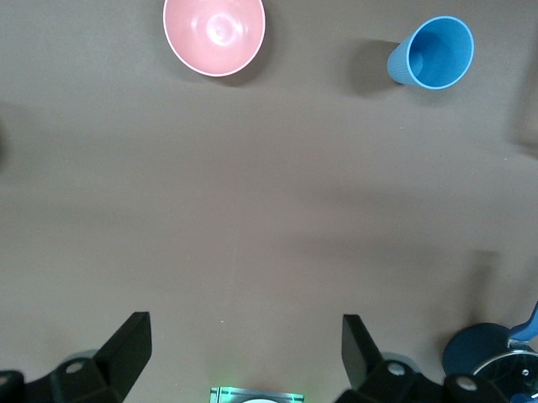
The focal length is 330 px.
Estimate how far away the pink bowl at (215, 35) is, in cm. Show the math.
Physical span ≈ 12.8 cm
Edge pixels: (167, 38), (262, 38)
Span in pixels = 262 - 167 = 95 px
Distance from the camera = focal length * physical span / span in pixels = 330 * 12.8 / 95 = 44.5 cm
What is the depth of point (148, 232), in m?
0.566
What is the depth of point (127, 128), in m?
0.515
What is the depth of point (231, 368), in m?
0.653
